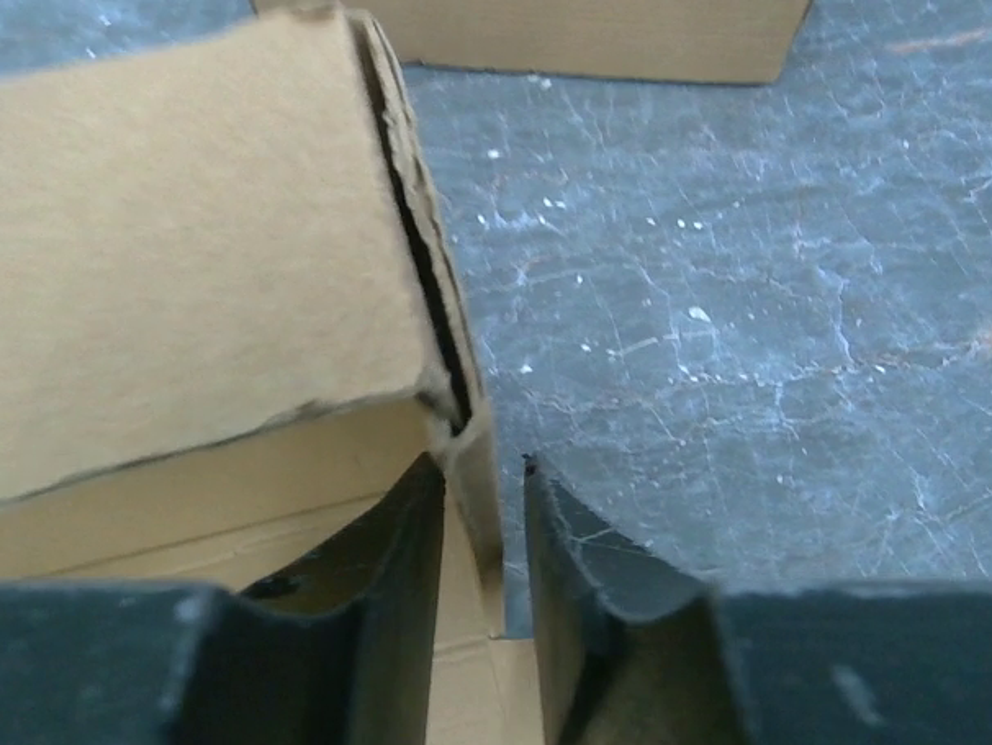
The distance separating the cardboard at [737, 41] from the fingertips is 262mm.
